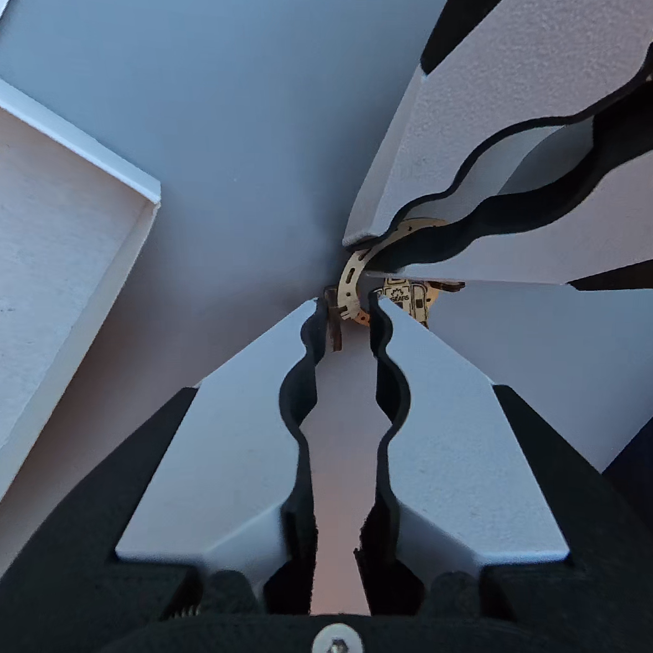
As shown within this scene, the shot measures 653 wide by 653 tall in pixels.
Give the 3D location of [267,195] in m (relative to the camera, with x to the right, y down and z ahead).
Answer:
(-0.019, -0.043, 0.153)

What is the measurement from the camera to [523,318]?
8.45 inches

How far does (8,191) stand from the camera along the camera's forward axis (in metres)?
0.130

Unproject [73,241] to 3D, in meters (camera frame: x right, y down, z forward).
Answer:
(-0.076, -0.025, 0.140)

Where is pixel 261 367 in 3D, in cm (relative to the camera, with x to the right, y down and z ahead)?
(-1.4, 1.0, 10.2)

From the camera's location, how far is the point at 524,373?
0.231 meters

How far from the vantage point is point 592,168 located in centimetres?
9.1

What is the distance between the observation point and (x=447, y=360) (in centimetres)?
10.2

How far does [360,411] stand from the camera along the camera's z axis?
204 mm

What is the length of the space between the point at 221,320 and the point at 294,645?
12.6 centimetres

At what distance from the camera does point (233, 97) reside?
5.46 inches

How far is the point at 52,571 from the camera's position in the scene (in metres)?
0.063

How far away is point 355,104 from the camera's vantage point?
151 millimetres
